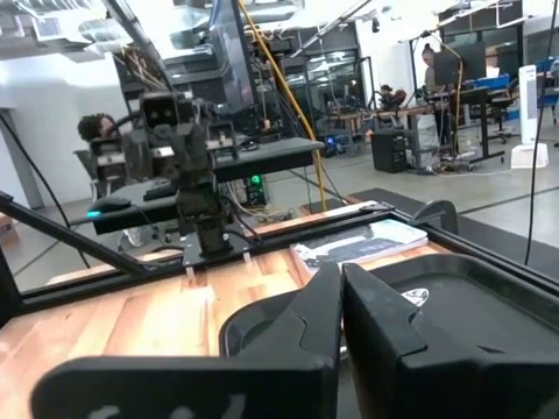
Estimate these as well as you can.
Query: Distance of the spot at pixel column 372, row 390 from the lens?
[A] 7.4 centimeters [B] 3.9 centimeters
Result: [A] 7.4 centimeters
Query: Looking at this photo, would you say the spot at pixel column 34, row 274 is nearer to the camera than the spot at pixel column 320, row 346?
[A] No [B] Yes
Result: [A] No
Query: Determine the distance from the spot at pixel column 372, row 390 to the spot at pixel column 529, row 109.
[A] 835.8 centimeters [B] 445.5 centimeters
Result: [B] 445.5 centimeters
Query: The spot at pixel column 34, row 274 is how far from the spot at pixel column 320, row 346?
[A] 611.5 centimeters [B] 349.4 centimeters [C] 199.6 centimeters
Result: [B] 349.4 centimeters
